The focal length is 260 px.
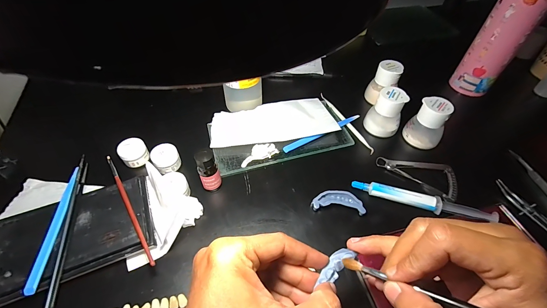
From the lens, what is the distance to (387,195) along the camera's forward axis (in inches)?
12.50

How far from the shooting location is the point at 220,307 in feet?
0.504

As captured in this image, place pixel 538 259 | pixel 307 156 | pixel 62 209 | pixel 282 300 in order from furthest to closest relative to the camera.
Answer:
pixel 307 156 > pixel 62 209 > pixel 282 300 > pixel 538 259

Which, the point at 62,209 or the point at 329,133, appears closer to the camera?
the point at 62,209

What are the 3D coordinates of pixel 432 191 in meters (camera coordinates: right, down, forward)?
(0.202, 0.047, 0.332)

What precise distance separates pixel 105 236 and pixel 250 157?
7.35 inches

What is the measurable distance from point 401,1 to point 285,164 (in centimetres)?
67.0

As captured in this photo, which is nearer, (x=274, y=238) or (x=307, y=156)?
(x=274, y=238)

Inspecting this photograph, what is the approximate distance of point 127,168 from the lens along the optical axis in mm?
348

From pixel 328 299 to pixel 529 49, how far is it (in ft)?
2.207

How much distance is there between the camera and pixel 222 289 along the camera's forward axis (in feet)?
0.519

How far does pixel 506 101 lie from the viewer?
49.0 cm

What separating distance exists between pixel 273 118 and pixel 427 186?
9.06 inches

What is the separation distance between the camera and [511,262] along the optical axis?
0.468 feet

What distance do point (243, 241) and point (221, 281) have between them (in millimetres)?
28

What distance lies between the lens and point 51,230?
271mm

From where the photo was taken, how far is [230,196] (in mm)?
331

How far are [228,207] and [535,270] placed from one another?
0.266 m

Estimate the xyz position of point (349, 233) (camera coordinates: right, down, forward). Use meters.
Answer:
(0.088, 0.091, 0.302)

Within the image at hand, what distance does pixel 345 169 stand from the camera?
0.360 metres

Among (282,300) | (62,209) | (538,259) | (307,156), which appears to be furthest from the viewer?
(307,156)

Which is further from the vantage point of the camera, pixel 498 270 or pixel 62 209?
pixel 62 209

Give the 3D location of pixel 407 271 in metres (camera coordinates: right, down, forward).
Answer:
(0.086, 0.075, 0.168)
